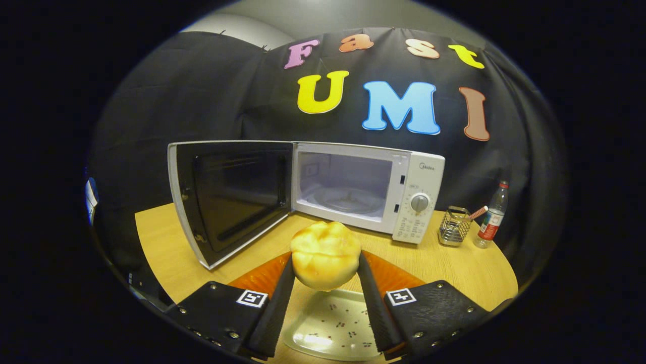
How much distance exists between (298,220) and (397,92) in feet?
2.378

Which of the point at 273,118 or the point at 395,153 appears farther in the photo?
the point at 273,118

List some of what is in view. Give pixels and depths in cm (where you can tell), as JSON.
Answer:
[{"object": "bun", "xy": [325, 255], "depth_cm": 12.1}, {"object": "clear plastic bottle", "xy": [492, 217]}, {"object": "glossy white plate", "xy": [333, 328]}, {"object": "wire metal holder", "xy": [453, 230]}, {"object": "open microwave", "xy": [363, 189]}, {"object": "bench", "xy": [444, 263], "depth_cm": 27.3}]

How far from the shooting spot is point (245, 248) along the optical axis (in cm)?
33.2

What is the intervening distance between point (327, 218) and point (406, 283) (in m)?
0.406

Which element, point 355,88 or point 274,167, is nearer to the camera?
point 274,167

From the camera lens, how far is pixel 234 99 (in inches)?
33.13

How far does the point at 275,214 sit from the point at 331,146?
252 mm

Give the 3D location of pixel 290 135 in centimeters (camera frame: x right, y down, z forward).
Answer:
(-20.1, -33.7, 85.3)

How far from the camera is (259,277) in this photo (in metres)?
0.092

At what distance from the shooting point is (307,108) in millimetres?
777

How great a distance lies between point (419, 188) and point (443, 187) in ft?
1.331

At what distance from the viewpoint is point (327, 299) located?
20.6 centimetres

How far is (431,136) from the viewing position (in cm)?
55.7

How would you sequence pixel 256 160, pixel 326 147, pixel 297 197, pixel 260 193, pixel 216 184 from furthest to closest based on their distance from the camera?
pixel 297 197 > pixel 326 147 > pixel 260 193 > pixel 256 160 > pixel 216 184

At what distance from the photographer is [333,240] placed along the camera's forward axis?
13.0cm

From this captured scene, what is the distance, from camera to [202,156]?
0.189m

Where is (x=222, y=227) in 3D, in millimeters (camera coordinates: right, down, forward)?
(-196, 83, 258)
